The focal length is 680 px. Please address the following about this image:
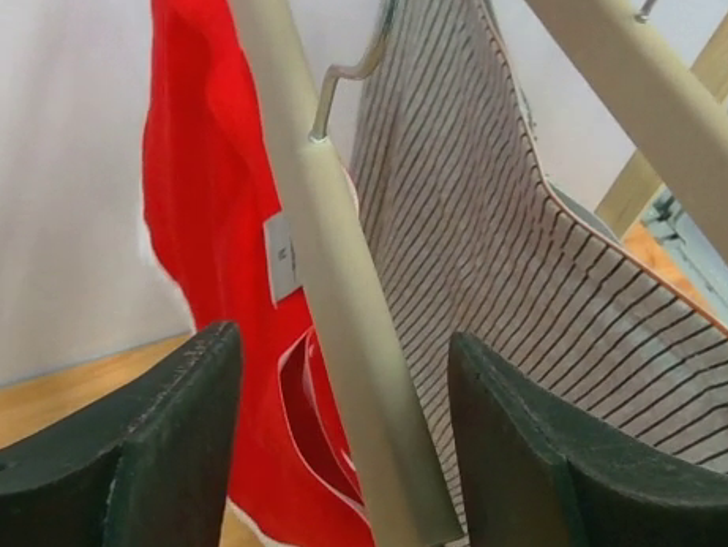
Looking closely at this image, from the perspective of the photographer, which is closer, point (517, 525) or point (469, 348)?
point (517, 525)

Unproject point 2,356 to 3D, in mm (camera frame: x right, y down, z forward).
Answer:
(-307, 70, 567)

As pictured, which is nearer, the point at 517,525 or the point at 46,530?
the point at 46,530

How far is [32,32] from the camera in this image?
0.351m

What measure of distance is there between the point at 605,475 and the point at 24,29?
0.374 m

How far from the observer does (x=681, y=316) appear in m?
0.153

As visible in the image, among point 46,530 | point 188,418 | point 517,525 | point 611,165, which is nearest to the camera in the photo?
point 46,530

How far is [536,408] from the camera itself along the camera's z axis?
0.327 feet

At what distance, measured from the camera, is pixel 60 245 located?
0.491 metres

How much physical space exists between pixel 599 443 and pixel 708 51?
30.0 centimetres

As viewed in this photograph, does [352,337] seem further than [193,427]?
Yes

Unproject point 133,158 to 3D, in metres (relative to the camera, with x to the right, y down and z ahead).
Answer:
(-0.157, -0.078, 0.455)

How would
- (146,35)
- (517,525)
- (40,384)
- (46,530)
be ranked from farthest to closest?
(40,384) → (146,35) → (517,525) → (46,530)

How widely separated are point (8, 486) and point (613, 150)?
79.1 centimetres

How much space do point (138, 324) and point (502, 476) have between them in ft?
1.889

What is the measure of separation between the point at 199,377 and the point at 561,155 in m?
0.676

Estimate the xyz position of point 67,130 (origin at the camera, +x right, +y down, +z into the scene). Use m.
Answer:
(-0.184, -0.088, 0.412)

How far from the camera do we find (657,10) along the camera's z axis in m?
0.582

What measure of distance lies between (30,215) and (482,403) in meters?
0.431

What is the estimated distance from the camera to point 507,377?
4.50 inches

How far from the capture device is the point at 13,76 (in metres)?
0.367

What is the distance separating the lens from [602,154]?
30.24 inches

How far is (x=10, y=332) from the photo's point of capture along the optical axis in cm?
54.9
